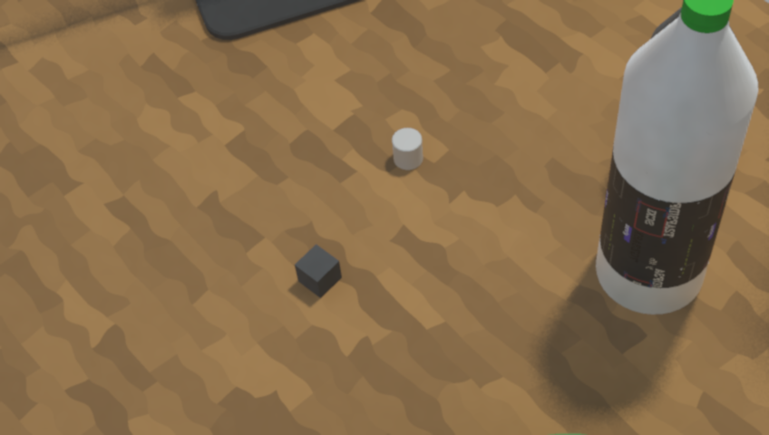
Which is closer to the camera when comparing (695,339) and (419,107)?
(695,339)

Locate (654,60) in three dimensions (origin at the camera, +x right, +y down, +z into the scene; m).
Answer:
(0.175, -0.102, 0.788)

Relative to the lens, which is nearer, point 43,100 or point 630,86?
point 630,86

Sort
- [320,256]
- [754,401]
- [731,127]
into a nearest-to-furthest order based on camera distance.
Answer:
[731,127]
[754,401]
[320,256]

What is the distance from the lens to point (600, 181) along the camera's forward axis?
1057 millimetres

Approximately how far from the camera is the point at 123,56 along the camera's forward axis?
46.33 inches

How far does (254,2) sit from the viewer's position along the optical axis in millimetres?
1194

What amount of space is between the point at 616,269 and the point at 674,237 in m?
0.077

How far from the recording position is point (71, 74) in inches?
45.96

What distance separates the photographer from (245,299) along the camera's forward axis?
1.010 metres

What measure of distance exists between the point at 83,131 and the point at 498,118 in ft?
1.255

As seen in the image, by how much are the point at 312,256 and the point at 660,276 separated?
0.280m

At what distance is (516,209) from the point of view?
41.15 inches

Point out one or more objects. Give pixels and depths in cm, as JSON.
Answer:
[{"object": "bottle", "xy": [674, 159], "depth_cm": 81.3}]

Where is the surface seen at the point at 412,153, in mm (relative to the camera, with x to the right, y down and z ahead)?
(24, -56, 1058)

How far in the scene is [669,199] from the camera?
2.791ft

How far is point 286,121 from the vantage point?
1.117m

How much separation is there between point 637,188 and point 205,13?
1.697 feet
